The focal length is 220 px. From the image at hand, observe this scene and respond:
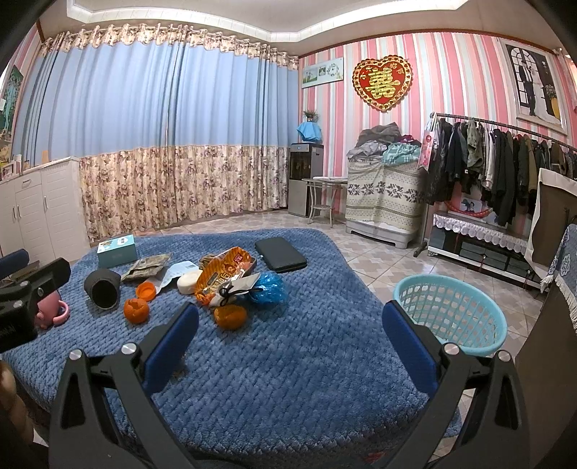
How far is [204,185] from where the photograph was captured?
255.4cm

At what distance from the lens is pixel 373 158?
1.979 metres

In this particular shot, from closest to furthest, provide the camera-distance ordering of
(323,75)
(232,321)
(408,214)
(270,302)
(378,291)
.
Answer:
1. (232,321)
2. (270,302)
3. (378,291)
4. (408,214)
5. (323,75)

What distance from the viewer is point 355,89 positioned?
7.745 ft

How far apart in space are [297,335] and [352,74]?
3.185m

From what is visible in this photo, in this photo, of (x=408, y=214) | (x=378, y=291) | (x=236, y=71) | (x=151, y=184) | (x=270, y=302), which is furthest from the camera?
(x=236, y=71)

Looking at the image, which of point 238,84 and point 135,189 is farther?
point 238,84

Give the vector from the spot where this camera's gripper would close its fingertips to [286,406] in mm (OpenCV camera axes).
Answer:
(-4, 138, 50)

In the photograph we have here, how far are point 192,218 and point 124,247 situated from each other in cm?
229.1

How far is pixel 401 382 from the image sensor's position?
19.4 cm

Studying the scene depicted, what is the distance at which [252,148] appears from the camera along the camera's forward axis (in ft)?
9.218

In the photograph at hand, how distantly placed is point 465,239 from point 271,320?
2.028 meters

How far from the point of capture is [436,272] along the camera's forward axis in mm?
1515

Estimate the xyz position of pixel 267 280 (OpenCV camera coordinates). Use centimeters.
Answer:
(-3.4, 6.7, 33.7)

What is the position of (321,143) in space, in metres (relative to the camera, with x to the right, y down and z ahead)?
(0.464, -1.343, 2.969)

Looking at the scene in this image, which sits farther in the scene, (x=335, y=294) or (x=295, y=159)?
(x=295, y=159)

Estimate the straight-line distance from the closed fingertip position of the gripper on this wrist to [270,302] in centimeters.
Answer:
24.0

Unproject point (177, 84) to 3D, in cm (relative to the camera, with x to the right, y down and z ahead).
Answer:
(-129.6, -177.0, 189.3)

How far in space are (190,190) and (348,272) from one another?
8.121 feet

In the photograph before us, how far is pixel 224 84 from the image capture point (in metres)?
2.269

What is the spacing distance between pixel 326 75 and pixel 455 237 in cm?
273.0

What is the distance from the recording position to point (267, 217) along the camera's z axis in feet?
9.896

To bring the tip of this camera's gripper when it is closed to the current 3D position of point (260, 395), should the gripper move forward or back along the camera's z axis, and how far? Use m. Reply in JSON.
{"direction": "forward", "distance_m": 0.062}

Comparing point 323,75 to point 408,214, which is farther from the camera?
point 323,75

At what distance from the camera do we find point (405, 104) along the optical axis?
1965mm

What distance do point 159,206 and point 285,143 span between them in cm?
198.1

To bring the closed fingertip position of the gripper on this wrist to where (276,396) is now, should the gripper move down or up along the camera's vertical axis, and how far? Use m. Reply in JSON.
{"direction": "down", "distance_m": 0.132}
